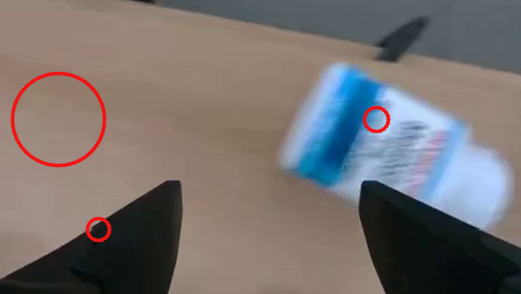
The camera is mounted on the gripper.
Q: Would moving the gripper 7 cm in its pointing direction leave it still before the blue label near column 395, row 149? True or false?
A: False
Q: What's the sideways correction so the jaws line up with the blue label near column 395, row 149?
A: 5.0 cm to the right or so.
